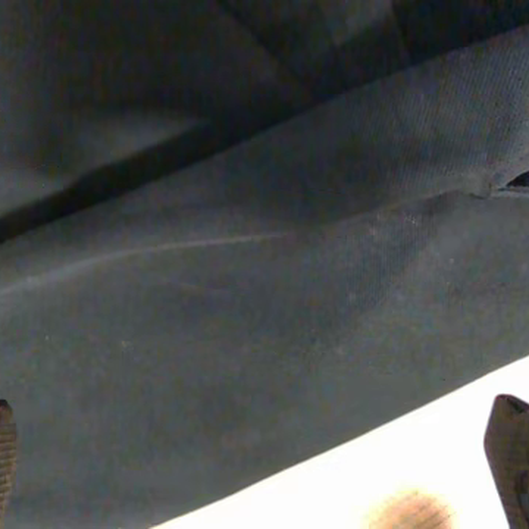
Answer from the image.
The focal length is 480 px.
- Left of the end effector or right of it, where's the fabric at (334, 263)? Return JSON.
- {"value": "right"}
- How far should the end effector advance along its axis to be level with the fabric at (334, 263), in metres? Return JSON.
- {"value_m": 0.073}
